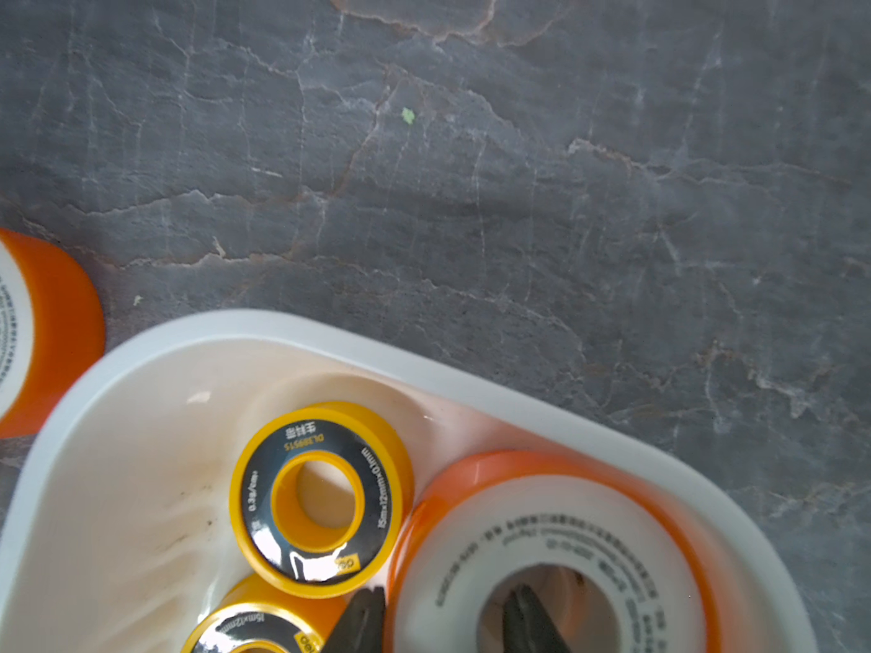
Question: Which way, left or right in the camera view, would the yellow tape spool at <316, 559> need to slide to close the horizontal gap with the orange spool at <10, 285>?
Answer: left

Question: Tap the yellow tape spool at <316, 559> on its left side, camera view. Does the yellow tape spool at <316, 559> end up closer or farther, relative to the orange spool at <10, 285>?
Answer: farther

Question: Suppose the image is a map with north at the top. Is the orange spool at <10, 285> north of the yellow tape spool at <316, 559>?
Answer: yes

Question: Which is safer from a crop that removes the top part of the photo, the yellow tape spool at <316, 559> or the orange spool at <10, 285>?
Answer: the yellow tape spool

